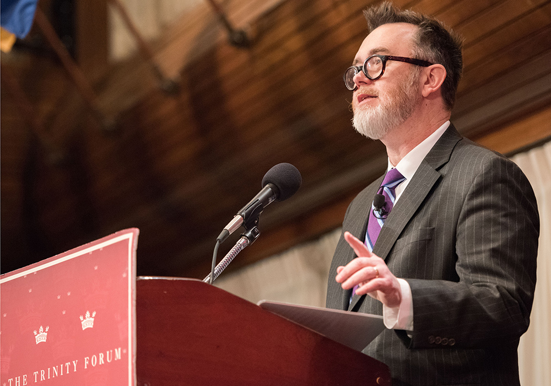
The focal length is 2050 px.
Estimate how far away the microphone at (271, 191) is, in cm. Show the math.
Opposite edges: (287, 163), (220, 243)
Actual span across the line of sight: about 18.5 cm
Apparent span = sqrt((287 - 220)^2 + (243 - 163)^2) = 104 px
Depth = focal length * actual span / apparent span = 2050 * 18.5 / 104 = 364.7 cm
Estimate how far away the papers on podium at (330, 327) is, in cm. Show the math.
Opposite edges: (257, 303), (383, 322)
Actual span across the line of sight: about 21.2 cm
Apparent span = sqrt((383 - 257)^2 + (322 - 303)^2) = 127 px
Depth = focal length * actual span / apparent span = 2050 * 21.2 / 127 = 342.2 cm
